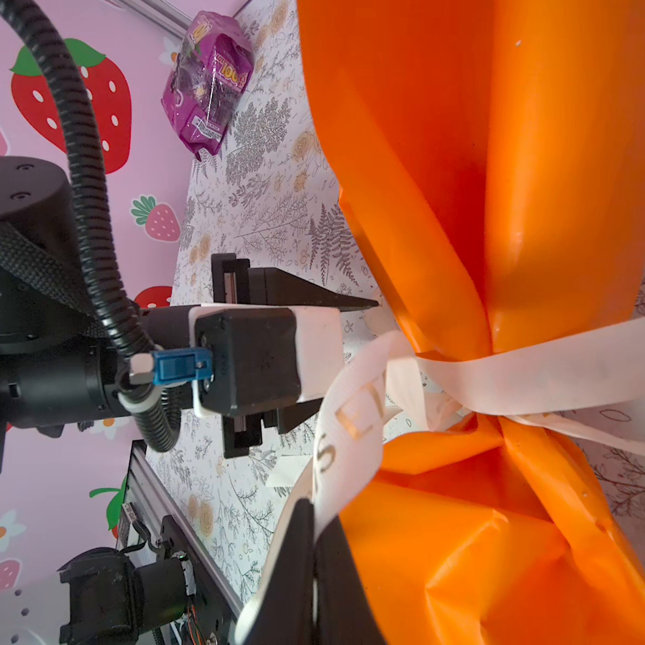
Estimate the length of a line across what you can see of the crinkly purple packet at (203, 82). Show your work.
Physical size ≈ 10.9 cm
Opposite edges: (172, 69), (239, 98)
Size in pixels = sqrt((239 - 172)^2 + (98 - 69)^2) = 73 px
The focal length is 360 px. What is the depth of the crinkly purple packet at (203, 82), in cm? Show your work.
Distance = focal length * physical size / size in pixels = 360 * 10.9 / 73 = 53.8 cm
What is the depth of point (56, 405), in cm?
17.9
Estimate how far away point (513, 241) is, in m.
0.131
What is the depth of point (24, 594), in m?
0.349
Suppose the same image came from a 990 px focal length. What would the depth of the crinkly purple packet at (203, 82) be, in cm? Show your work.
Distance = focal length * physical size / size in pixels = 990 * 10.9 / 73 = 147.8 cm
